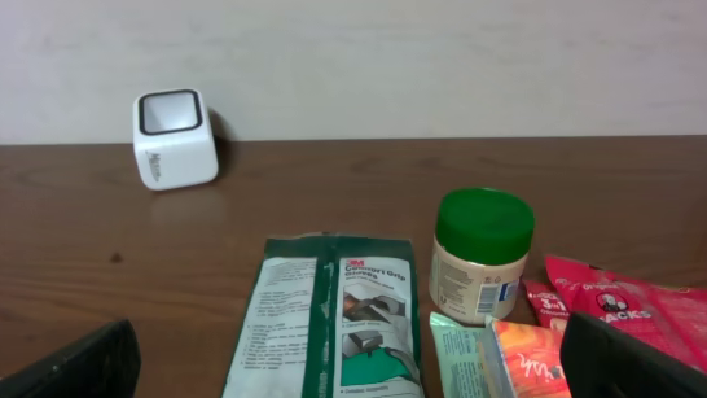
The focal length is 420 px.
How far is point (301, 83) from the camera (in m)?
0.581
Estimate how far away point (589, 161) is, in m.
0.547
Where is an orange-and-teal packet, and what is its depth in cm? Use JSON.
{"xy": [517, 377], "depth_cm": 22.1}
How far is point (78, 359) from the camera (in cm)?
7.5
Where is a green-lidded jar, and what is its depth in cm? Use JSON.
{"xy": [481, 254], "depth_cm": 27.9}
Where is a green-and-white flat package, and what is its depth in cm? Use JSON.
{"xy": [326, 345], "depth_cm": 28.1}
